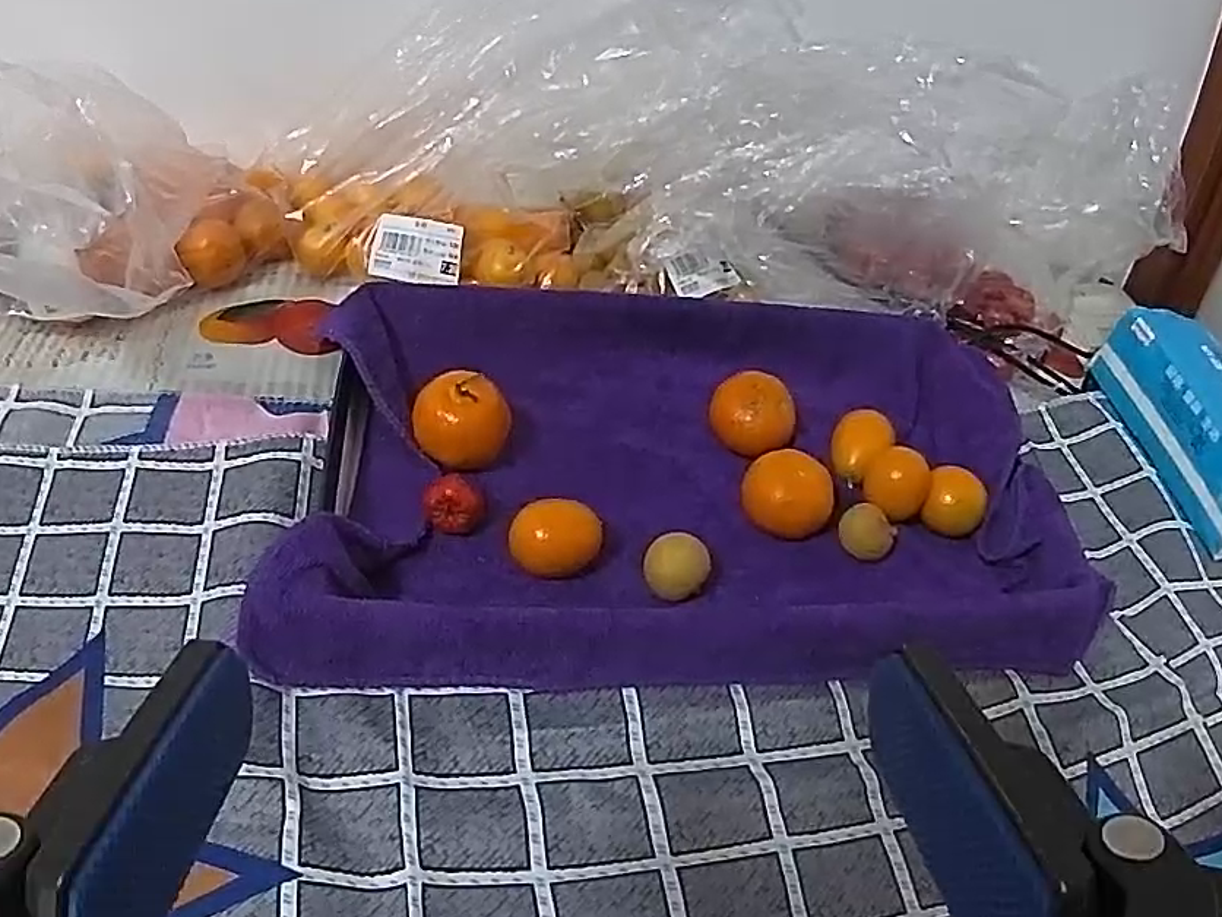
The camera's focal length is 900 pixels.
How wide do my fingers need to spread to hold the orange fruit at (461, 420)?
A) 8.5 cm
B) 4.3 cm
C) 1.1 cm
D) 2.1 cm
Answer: B
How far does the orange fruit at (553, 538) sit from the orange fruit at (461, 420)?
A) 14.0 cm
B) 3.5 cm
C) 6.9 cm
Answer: C
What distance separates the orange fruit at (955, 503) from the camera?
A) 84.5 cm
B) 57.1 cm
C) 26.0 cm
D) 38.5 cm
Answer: D
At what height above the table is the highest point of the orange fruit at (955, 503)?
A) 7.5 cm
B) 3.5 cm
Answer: B
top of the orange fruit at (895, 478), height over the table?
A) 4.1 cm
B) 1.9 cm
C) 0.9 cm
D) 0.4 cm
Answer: A
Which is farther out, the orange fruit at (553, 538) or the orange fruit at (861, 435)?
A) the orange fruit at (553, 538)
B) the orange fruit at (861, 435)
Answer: B
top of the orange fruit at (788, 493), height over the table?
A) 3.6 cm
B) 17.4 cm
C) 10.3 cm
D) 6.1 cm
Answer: A
